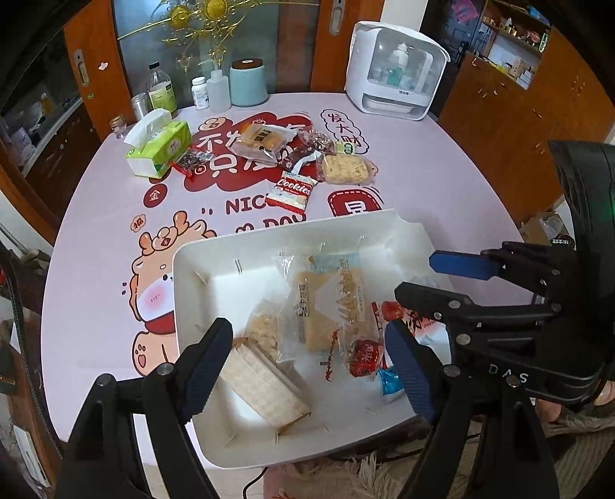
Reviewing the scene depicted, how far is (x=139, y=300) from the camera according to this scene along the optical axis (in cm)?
29.3

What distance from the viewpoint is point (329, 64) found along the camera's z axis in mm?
571

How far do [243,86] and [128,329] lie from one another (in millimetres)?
631

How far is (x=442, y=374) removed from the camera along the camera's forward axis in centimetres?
7.0

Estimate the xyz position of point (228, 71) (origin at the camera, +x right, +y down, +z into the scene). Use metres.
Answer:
(-0.234, -0.573, 0.521)

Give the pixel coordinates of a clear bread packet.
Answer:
(326, 307)

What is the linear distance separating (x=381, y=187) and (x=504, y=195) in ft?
5.925

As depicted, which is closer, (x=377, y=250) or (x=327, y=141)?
(x=377, y=250)

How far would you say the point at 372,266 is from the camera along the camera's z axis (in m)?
0.353

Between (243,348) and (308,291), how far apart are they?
0.335ft

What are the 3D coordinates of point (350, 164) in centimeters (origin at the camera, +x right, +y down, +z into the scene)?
(8.5, -18.3, 42.0)

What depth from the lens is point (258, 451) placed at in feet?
0.607

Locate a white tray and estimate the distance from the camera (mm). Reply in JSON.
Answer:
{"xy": [192, 269], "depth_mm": 277}

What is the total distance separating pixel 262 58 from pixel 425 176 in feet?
2.009

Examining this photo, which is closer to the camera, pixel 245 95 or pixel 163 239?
pixel 163 239

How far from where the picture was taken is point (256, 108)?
0.561 m

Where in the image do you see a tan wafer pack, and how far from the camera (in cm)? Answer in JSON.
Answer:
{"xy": [265, 384], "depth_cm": 22.8}

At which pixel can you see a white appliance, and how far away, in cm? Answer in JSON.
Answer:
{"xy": [395, 88], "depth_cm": 49.9}

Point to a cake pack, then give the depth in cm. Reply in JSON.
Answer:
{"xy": [263, 140], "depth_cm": 41.7}

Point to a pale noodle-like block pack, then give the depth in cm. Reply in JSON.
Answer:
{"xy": [345, 169], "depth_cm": 41.6}

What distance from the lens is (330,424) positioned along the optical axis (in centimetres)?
23.9

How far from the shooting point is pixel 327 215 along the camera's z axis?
0.395m

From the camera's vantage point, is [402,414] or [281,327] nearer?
[402,414]
